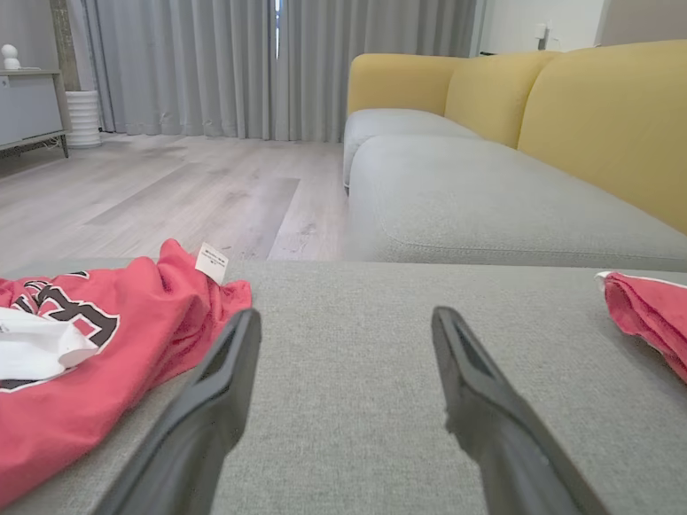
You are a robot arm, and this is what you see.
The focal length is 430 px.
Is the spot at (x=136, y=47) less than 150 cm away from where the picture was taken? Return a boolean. false
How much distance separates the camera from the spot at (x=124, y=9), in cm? It's roughly 335.9 cm from the lens.
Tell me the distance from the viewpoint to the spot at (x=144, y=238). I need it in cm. It's roughly 152.0 cm from the lens.
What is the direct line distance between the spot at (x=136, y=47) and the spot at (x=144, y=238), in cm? Just about 266.0 cm.
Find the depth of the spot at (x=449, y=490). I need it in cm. I'd say 20.3 cm.
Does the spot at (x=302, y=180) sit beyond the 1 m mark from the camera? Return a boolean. true
